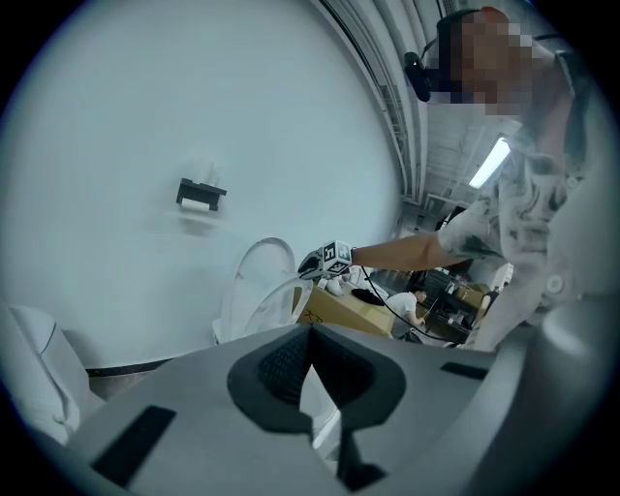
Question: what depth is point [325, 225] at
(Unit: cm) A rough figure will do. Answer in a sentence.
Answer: Point [325, 225] sits 133cm from the camera.

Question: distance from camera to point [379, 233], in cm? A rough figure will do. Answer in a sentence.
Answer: Measured from the camera, point [379, 233] is 306cm away.

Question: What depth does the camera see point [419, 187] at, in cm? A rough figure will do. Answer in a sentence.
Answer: The z-distance from the camera to point [419, 187] is 276cm.

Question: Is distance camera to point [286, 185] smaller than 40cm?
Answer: no

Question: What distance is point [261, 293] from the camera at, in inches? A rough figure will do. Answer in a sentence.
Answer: In camera coordinates, point [261, 293] has a depth of 27in.

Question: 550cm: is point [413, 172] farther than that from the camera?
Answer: no

